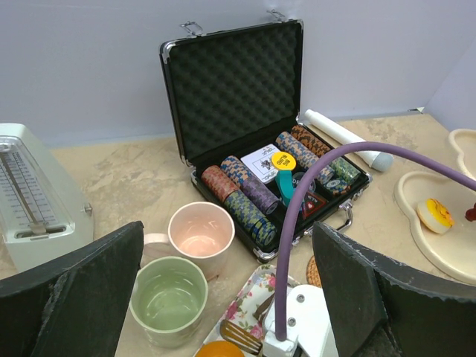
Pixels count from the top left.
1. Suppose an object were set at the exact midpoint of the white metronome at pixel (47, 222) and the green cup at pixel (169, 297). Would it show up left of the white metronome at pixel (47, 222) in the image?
No
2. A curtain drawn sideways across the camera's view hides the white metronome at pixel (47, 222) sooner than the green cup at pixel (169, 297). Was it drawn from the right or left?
Left
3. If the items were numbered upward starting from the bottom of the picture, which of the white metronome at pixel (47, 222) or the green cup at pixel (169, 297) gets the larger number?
The white metronome
